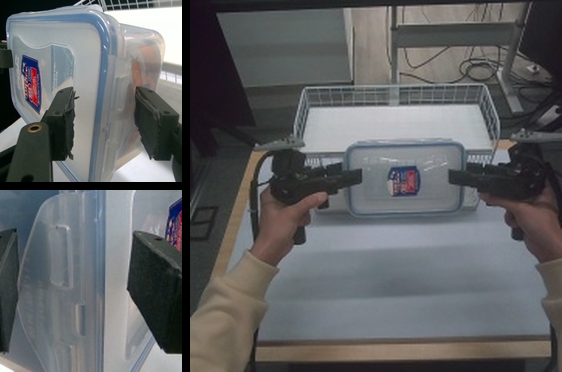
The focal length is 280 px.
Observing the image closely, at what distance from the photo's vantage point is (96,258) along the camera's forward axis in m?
0.10

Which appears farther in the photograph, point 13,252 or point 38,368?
point 38,368

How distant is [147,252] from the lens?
97 millimetres

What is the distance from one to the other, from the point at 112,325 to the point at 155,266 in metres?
0.05

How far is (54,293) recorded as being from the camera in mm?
113

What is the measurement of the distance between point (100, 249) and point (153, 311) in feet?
0.09

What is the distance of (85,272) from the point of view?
0.10m

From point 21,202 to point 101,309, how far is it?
5.5cm

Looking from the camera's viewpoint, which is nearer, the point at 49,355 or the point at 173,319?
the point at 173,319

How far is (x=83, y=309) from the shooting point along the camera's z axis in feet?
0.35

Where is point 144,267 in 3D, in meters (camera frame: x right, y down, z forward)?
(0.018, -0.005, 0.100)

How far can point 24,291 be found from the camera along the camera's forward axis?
0.422ft

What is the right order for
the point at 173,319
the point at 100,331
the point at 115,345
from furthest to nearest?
1. the point at 115,345
2. the point at 100,331
3. the point at 173,319

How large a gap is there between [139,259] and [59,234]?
0.100 ft

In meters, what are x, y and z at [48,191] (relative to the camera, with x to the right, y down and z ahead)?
(-0.016, -0.034, 0.103)

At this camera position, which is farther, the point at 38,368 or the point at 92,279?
the point at 38,368

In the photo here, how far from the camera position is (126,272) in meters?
0.14

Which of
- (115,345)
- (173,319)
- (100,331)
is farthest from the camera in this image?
(115,345)

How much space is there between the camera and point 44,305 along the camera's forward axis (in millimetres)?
121

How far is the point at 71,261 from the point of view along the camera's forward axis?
0.10 m

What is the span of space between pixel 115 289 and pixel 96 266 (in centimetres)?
3.1

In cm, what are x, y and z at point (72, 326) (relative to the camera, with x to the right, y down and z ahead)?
(-0.8, 1.8, 11.4)
